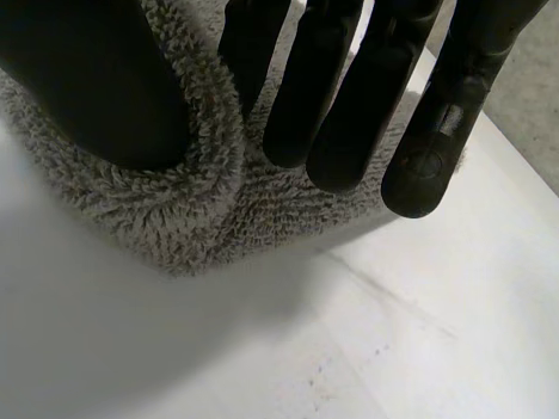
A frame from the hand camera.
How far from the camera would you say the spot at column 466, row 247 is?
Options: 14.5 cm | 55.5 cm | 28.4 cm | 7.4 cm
28.4 cm
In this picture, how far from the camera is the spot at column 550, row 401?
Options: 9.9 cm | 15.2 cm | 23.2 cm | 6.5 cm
23.2 cm
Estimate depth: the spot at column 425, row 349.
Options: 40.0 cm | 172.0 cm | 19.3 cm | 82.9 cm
19.3 cm
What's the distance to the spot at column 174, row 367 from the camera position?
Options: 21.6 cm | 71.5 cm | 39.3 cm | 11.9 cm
11.9 cm
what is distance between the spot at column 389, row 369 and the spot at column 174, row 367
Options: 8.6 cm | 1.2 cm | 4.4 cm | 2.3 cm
8.6 cm
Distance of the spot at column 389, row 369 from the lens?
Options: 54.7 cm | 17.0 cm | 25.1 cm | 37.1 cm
17.0 cm
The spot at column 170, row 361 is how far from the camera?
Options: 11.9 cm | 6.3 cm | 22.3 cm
11.9 cm
